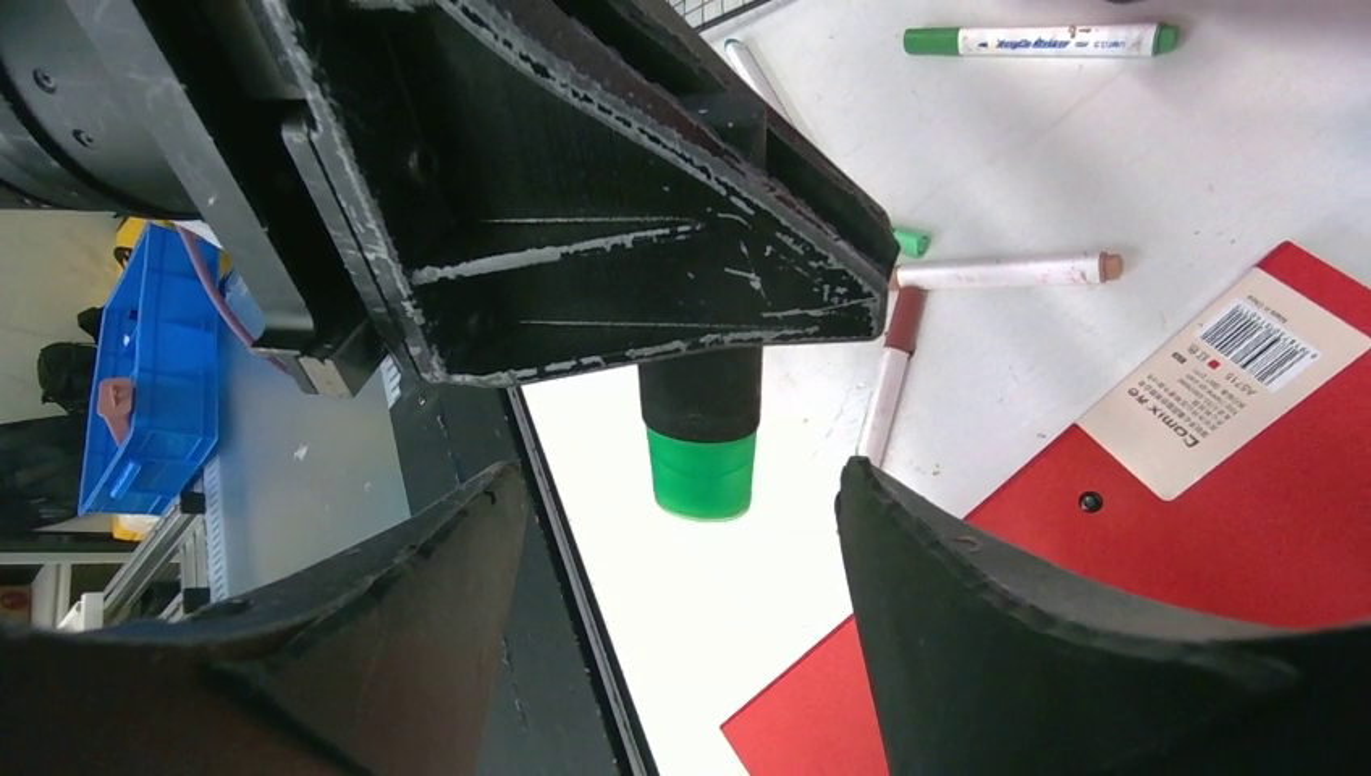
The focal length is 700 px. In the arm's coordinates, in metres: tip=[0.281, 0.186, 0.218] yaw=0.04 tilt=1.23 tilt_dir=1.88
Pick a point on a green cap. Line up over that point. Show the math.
Green cap: at (702, 469)
Spot straight below the gripper: (718, 484)
Offset right in the image: about -0.002 m
Offset up in the image: about 0.003 m
Image right, in the arm's axes = (cos(yaw), sin(yaw)) = (cos(0.04), sin(0.04)) = (0.999, 0.040)
Image up, in the arm's axes = (-sin(yaw), cos(yaw)) = (-0.040, 0.999)
Move = offset right * image right + offset up * image up = -0.002 * (0.999, 0.040) + 0.003 * (-0.040, 0.999) = (-0.002, 0.003) m
New position = tip + move = (0.281, 0.186) + (-0.002, 0.003) = (0.279, 0.189) m
Distance to move = sqrt((-0.002)^2 + 0.003^2) = 0.004 m
Lined up before the move (within 0.02 m)? 0.004 < 0.02, so yes
